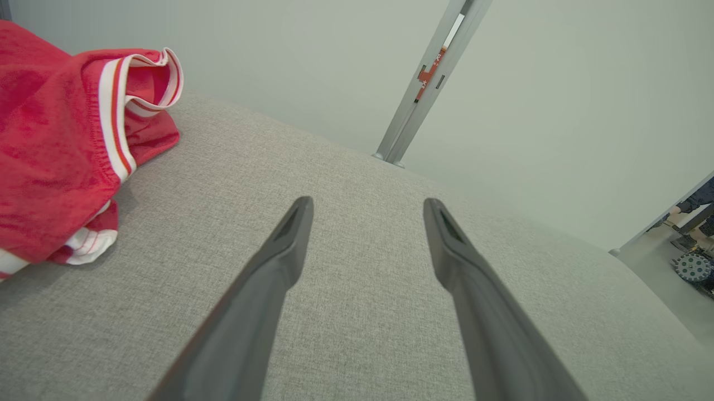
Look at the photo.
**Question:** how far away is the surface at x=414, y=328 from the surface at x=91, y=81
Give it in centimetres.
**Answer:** My estimate is 30.4 centimetres.

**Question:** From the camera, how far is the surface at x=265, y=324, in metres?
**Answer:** 0.065 metres.

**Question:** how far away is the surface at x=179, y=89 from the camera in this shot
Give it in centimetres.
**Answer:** It's 27.0 centimetres away.

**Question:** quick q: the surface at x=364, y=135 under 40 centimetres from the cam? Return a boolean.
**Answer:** False

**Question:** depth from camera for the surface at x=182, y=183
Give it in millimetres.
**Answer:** About 249 millimetres.

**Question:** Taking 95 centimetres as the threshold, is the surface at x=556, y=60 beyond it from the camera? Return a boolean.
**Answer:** False

